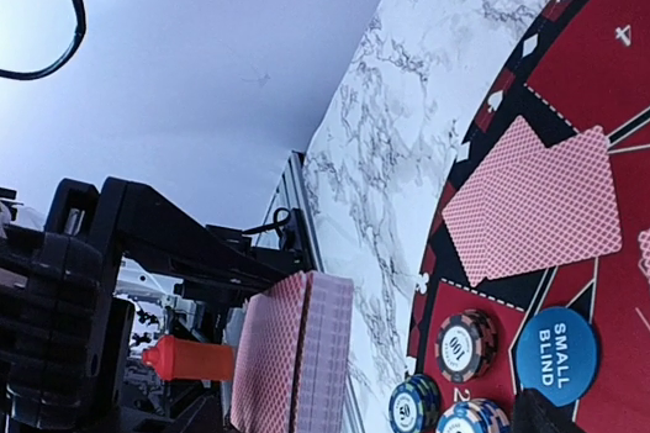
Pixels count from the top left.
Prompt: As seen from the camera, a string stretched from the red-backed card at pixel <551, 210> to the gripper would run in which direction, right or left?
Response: Left.

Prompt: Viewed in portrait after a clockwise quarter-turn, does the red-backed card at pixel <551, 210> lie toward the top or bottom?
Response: Bottom.

